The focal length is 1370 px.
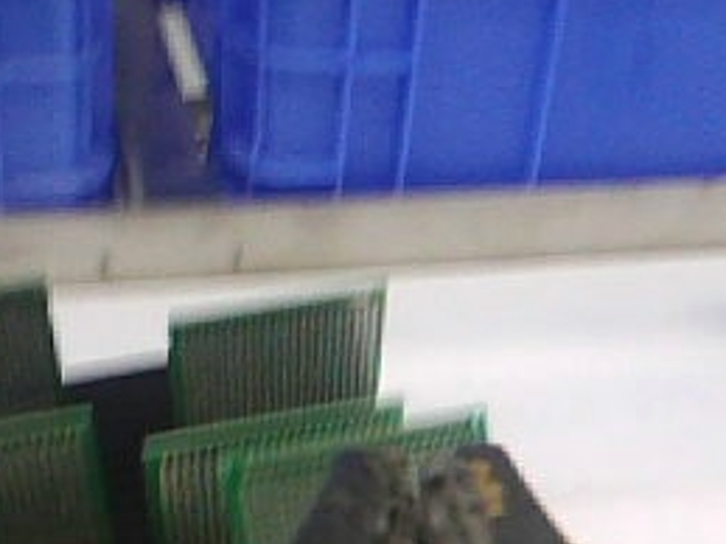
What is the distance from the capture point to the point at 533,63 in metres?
0.604

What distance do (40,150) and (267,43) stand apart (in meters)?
0.103

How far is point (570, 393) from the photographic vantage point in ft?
1.761

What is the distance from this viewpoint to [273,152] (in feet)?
1.968

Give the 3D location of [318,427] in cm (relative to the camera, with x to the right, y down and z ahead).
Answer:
(-1.0, 3.5, 31.6)

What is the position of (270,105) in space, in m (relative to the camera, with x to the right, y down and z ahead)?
(-0.039, -0.071, 0.585)

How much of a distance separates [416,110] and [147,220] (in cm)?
12.6

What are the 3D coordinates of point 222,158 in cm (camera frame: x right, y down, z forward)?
(-6.4, -5.2, 62.7)

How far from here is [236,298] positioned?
59.4cm

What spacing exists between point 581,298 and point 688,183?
0.295 ft

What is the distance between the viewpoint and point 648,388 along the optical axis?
21.41 inches

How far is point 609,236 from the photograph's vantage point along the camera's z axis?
2.141 ft

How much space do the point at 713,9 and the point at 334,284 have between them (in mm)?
210

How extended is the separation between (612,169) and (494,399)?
17.0cm

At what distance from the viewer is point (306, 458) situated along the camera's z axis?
305 mm

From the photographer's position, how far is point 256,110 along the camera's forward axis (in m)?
0.589

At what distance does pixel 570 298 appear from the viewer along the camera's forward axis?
61.3 centimetres
